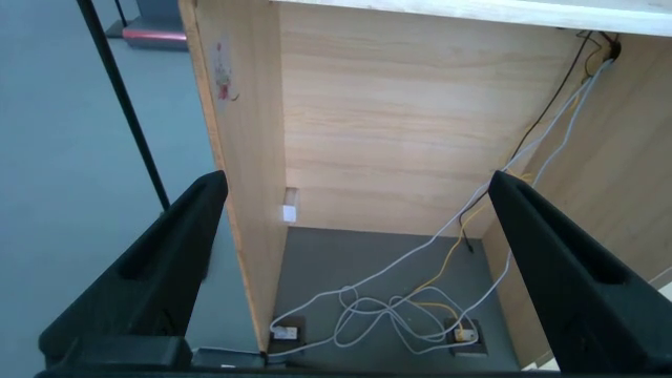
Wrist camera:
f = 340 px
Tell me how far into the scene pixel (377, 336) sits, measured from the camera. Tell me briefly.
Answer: From the lens, pixel (377, 336) is about 105.4 centimeters away.
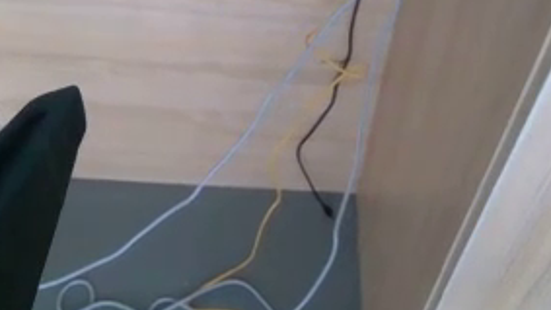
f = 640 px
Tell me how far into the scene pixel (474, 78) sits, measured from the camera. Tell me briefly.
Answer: From the lens, pixel (474, 78) is about 61.6 centimeters away.
